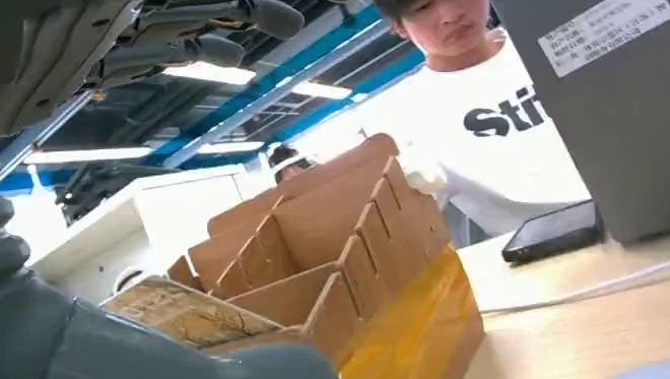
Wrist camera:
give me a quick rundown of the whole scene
A tilted view of a light wood tabletop with a slotted brown organizer, a phone and a large dark grey object bearing a white label. Someone in a white T-shirt is on the far side of the table, with part of another person's head visible behind the organizer. Dark gripper parts show at the left, and the ceiling has blue beams and bright strip lights.

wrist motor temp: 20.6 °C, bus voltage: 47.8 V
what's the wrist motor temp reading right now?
The wrist motor temp reads 20.6 °C.

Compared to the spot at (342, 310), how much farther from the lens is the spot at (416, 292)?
5.3 cm

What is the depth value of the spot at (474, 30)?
75.0 cm

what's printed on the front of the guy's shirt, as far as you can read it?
Dark letters starting "Sti"

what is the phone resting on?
the light wood tabletop

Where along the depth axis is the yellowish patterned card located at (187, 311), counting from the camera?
15.4 cm

